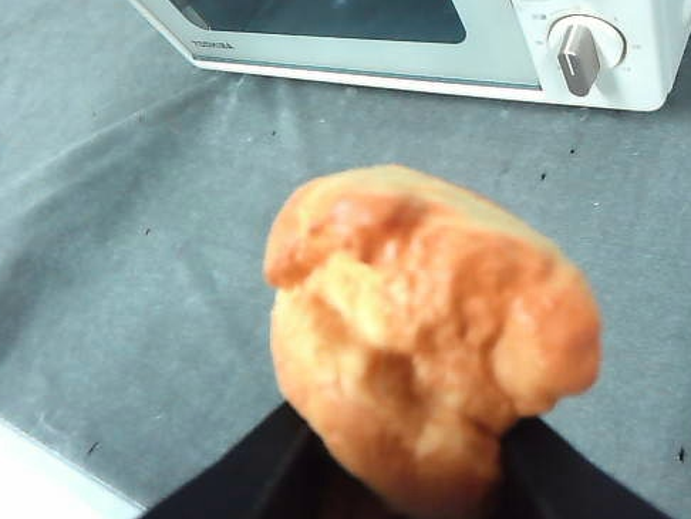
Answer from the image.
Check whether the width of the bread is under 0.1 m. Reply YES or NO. YES.
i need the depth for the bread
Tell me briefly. Looks like 0.086 m.
